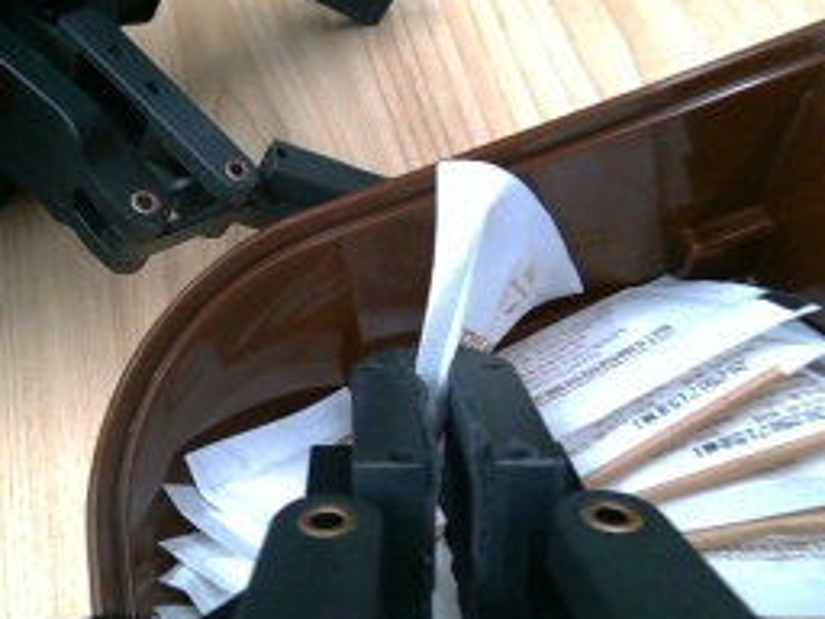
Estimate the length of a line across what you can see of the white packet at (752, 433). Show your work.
Real span ≈ 1.0 cm
Endpoints: (744, 407), (764, 468)
Apparent span = √((764 - 744)² + (468 - 407)²) = 64 px
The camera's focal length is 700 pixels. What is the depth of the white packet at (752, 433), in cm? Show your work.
Distance from the camera = focal length × real span / apparent span = 700 × 1.0 / 64 = 10.9 cm
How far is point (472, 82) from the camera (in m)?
0.199
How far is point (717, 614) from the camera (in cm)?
5.7
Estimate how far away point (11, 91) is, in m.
0.127
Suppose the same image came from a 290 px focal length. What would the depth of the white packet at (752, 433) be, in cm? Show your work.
Distance from the camera = focal length × real span / apparent span = 290 × 1.0 / 64 = 4.5 cm
